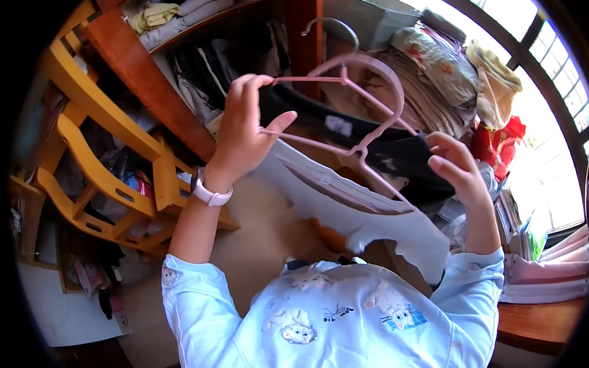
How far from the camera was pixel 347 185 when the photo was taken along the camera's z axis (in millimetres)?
255

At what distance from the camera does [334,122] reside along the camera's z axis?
0.284 m

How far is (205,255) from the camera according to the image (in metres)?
0.271

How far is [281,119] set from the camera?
229mm

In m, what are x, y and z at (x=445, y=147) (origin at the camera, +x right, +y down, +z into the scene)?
(0.178, -0.047, 0.175)

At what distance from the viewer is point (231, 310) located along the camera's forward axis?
254 mm

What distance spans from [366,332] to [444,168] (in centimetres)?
21.2

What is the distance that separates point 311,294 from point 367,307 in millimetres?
98

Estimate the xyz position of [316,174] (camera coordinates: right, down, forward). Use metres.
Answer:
(0.030, -0.013, 0.272)

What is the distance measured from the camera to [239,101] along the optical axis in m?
0.207

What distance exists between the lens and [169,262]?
0.231 metres

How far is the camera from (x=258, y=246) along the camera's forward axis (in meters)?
1.570

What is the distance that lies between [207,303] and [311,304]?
0.155 meters

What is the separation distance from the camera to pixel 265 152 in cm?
23.2

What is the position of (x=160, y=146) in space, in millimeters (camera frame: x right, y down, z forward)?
(-630, -186, 741)
